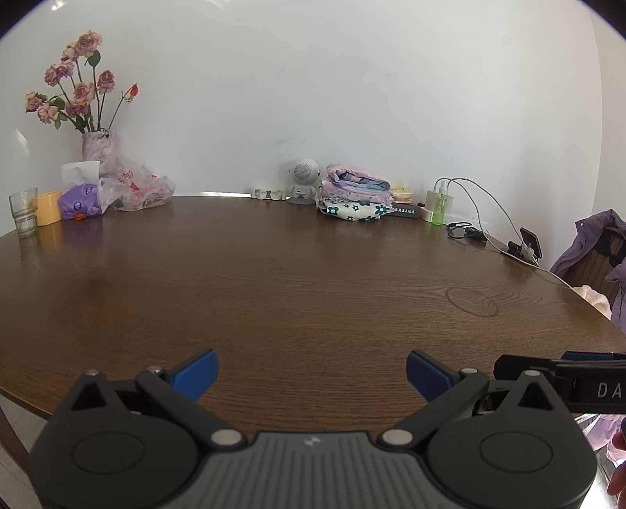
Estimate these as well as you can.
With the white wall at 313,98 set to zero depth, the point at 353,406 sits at -0.545 meters.
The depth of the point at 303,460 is 0.050 meters.
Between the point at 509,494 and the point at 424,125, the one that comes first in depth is the point at 509,494.
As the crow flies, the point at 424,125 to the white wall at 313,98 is 0.349 meters.
